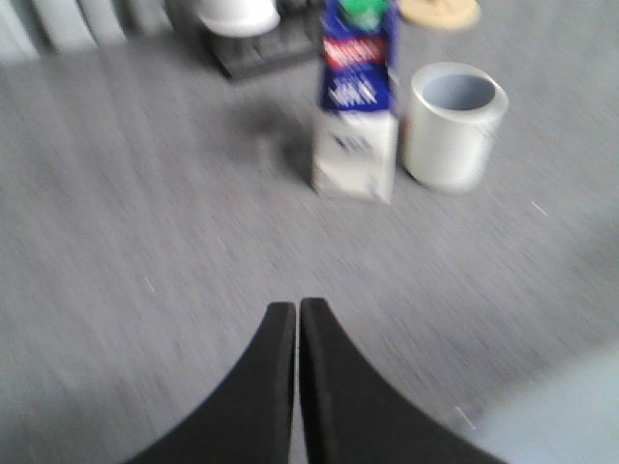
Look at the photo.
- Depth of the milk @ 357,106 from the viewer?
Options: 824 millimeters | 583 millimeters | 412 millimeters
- 412 millimeters
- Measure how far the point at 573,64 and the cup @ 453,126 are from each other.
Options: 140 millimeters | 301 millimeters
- 301 millimeters
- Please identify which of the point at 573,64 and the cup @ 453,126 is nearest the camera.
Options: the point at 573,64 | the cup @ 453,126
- the cup @ 453,126
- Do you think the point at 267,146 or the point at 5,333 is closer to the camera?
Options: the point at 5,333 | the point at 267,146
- the point at 5,333
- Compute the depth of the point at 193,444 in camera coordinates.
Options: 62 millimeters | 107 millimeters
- 62 millimeters
